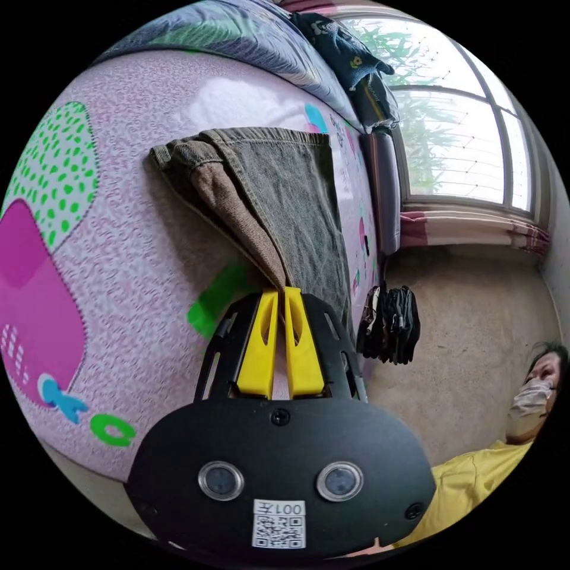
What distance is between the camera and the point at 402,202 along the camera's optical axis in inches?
63.44

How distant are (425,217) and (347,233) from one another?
153.6 centimetres

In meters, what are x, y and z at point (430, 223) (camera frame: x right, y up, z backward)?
(1.489, 0.693, -1.295)

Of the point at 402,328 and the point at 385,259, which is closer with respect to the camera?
the point at 402,328

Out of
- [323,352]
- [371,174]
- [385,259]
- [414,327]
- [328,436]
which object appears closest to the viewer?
[328,436]

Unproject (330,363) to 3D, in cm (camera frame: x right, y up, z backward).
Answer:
(1.9, -3.4, -7.2)

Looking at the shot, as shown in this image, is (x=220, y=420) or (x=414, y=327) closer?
(x=220, y=420)

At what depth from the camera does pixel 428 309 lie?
4.158 feet

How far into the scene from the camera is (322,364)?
7.2 centimetres

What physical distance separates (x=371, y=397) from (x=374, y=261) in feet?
3.489

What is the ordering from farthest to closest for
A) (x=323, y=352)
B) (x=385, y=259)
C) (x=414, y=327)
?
1. (x=385, y=259)
2. (x=414, y=327)
3. (x=323, y=352)

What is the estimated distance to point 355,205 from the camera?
0.648 meters

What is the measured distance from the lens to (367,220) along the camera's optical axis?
3.047ft

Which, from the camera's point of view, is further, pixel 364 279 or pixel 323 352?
pixel 364 279

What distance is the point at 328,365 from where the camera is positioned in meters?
0.071

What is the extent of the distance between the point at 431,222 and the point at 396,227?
493 mm

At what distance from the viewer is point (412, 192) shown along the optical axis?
152.9 centimetres

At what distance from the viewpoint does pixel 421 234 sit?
1.424m

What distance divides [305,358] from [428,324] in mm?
1682

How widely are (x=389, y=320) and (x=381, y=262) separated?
1.101m

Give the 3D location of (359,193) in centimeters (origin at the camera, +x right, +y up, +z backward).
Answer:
(35.6, 48.4, -72.2)

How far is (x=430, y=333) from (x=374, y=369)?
0.604 meters

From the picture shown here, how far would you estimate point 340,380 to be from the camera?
65mm
